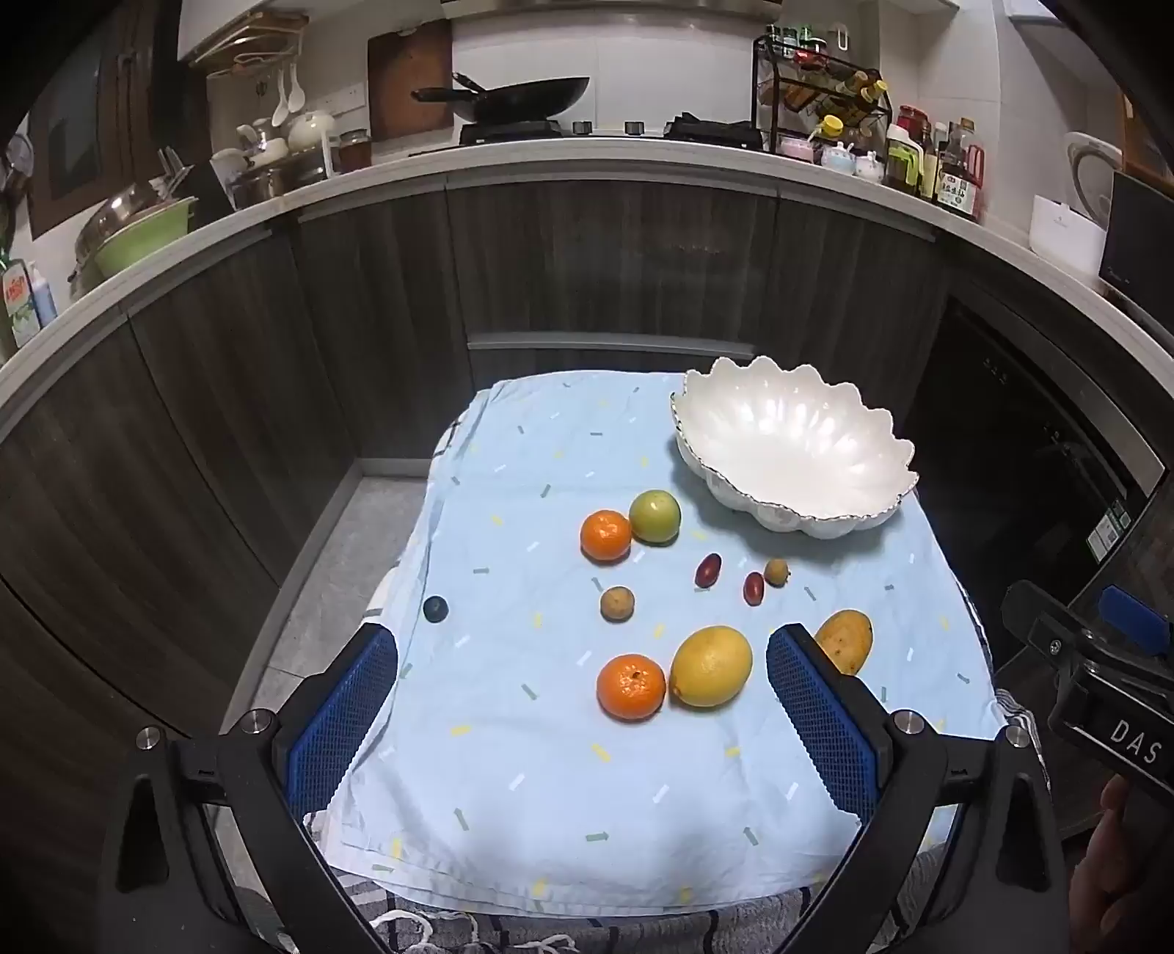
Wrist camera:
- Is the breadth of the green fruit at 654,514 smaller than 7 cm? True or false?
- True
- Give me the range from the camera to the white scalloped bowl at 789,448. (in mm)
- 497 mm
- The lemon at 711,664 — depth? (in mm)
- 272 mm
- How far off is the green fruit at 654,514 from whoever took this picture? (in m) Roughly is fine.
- 0.39 m
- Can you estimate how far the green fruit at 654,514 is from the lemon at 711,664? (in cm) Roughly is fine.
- 15 cm
